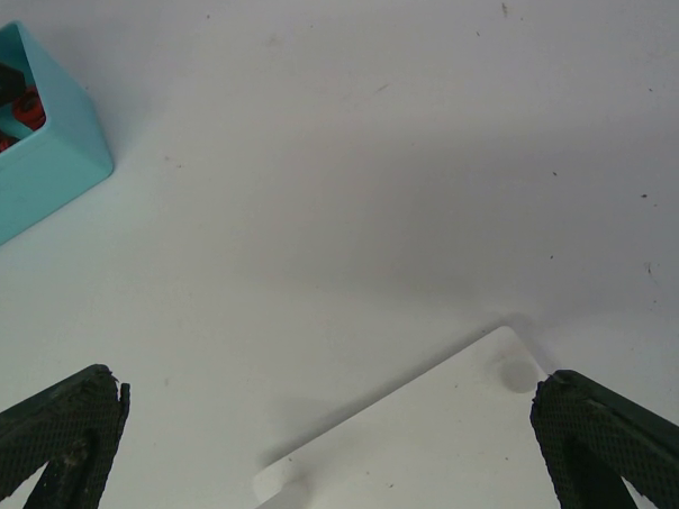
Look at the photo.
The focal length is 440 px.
Question: Forward distance along the tool axis, fingertips to the teal bin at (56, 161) (mm)? Number only.
Answer: 213

Question: For the teal bin, what's the left/right correction for the gripper (mm)?
Answer: left 178

